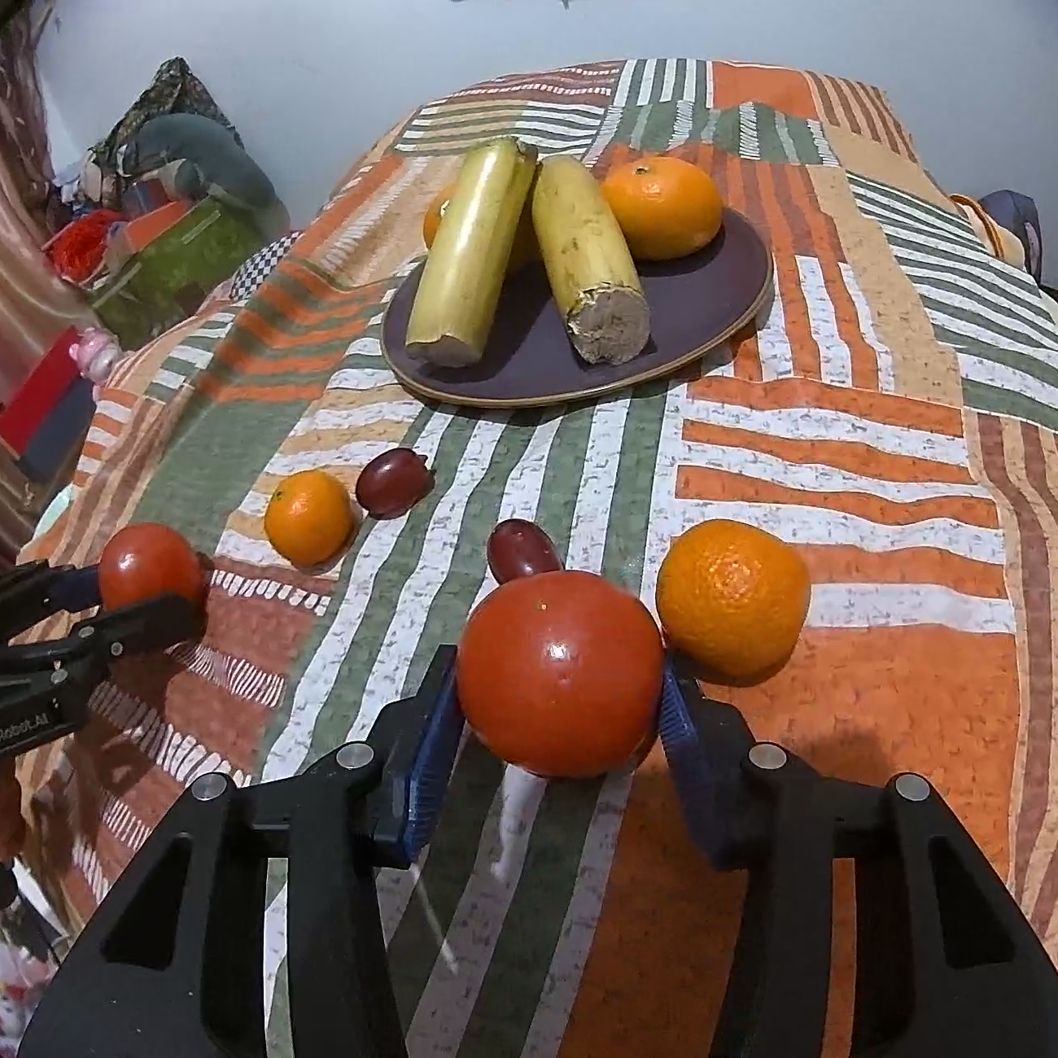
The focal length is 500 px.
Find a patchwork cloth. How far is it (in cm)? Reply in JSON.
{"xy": [586, 887], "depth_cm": 8.8}
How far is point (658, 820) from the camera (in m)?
0.099
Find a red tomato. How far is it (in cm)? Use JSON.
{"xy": [559, 659], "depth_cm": 9.2}
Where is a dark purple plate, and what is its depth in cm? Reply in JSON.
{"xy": [703, 295], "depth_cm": 19.3}
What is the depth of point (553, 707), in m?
0.090
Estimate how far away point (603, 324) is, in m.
0.172
